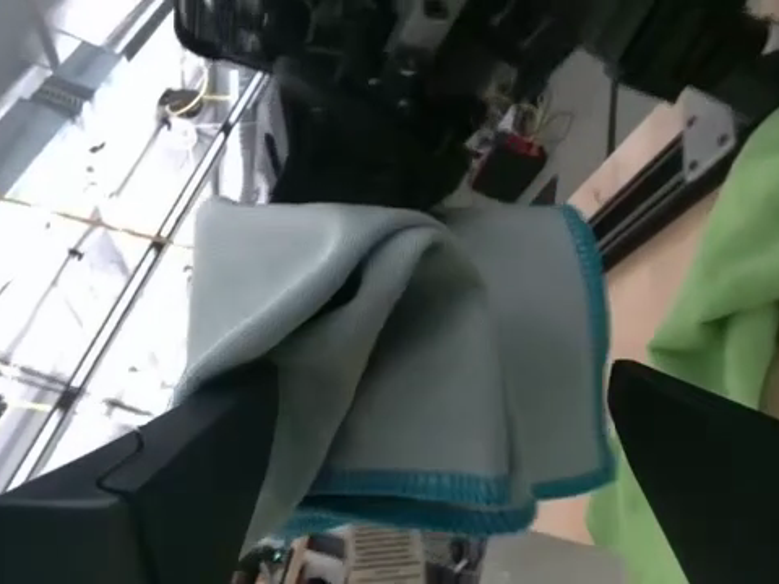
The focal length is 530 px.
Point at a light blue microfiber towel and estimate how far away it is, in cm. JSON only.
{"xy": [421, 317], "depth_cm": 11.6}
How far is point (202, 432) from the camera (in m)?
0.074
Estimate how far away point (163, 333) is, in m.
3.363
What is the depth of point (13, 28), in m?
2.819
